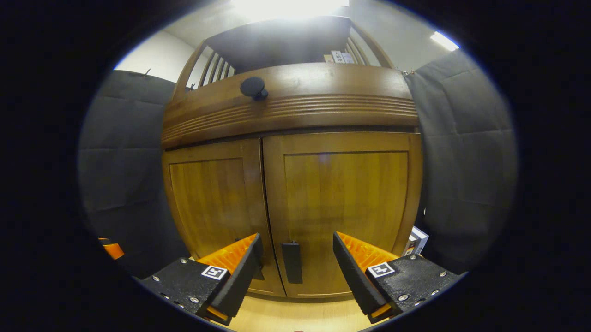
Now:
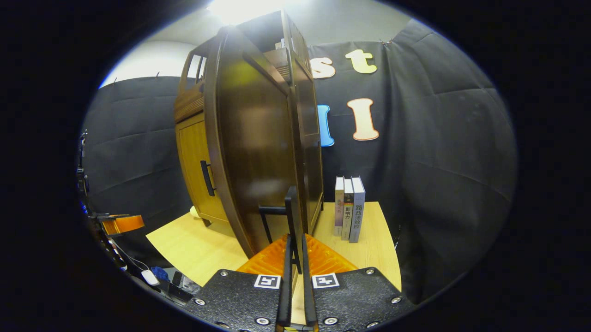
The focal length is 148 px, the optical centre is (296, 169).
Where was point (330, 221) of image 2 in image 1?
hidden
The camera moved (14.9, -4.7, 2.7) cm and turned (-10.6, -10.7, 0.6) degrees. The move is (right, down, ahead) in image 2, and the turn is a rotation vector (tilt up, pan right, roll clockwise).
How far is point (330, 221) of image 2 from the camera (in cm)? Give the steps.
Match in image 1: hidden, so can't triangulate
Estimated depth ≈ 50.6 cm
